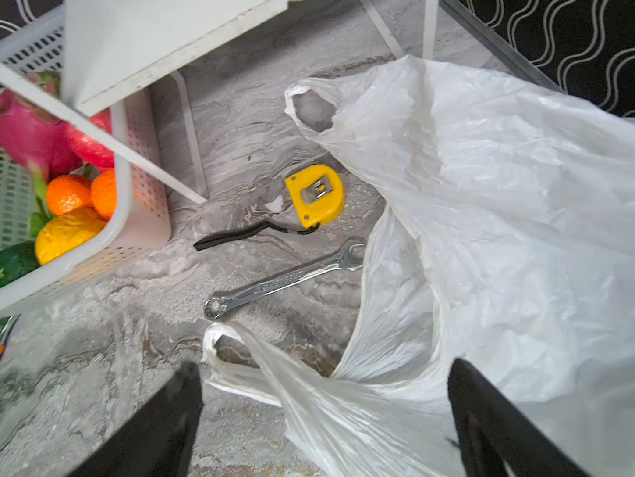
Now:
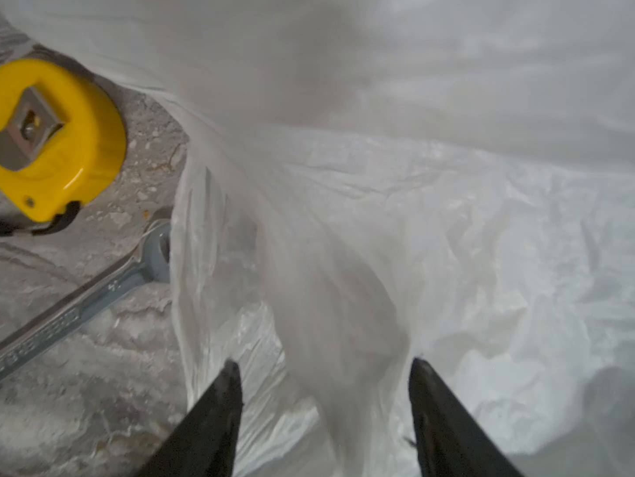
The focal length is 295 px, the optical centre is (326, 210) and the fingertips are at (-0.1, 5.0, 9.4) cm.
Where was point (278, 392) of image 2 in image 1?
[398, 336]
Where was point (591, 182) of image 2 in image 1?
[573, 259]
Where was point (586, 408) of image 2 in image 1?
[576, 381]
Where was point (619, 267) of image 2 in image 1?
[588, 301]
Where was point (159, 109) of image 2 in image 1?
[364, 193]
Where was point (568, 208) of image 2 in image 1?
[562, 269]
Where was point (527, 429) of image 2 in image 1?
[540, 386]
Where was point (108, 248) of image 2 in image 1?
[322, 248]
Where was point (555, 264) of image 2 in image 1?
[556, 296]
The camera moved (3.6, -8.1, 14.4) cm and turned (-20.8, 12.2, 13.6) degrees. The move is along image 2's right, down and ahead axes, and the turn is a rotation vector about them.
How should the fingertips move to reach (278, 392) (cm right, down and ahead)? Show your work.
Match in image 1: (398, 336)
Lens distortion: small
Without the rotation = (398, 336) rotated by (20.8, -12.2, -13.6) degrees = (344, 210)
Disparity in y = 210 - 392 = -182 px
Pixels from centre = 210 - 210 = 0 px
Depth = (focal length * move down - pixels from centre * move ahead) / disparity = (295 * (-8.1) - 0 * 14.4) / (-182) = (-2389.5 - 0) / (-182) = -2389.5 / (-182) = 13.1 cm
Right of the camera ≈ -2.2 cm
Down from the camera ≈ 7.6 cm
From the fingertips = (right, down, depth) - fingertips = (-2.2, 7.6, 13.1) - (-0.1, 5.0, 9.4) = (-2.1, 2.6, 3.7) cm
If I closed now, would that point be between the fingertips? no
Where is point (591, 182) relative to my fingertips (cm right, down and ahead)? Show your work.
Match in image 1: (573, 259)
Lens distortion: small
Without the rotation = (573, 259) rotated by (20.8, -12.2, -13.6) degrees = (480, 105)
Disparity in x = 480 - 591 = -111 px
Pixels from centre = 480 - 326 = 154 px
Depth = (focal length * move right - pixels from centre * move ahead) / disparity = (295 * 3.6 - 154 * 14.4) / (-111) = (1062 - 2217.6) / (-111) = -1155.6 / (-111) = 10.4 cm
Right of the camera = (x - centre x) * depth / focal length = (591 - 326) * 10.4 / 295 = 9.3 cm
Down from the camera = (y - centre y) * depth / focal length = (182 - 210) * 10.4 / 295 = -1.0 cm
From the fingertips = (right, down, depth) - fingertips = (9.3, -1.0, 10.4) - (-0.1, 5.0, 9.4) = (9.4, -6.0, 1.0) cm
If I closed now, would that point be between the fingertips? no
